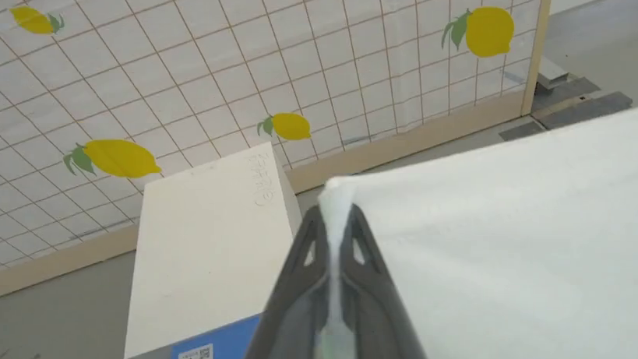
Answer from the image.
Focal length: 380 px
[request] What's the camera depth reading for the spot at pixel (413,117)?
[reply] 673 mm
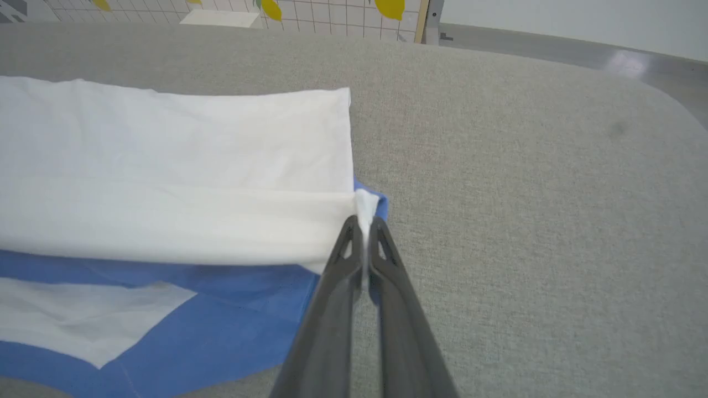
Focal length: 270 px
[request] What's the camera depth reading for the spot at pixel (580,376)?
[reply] 135 mm
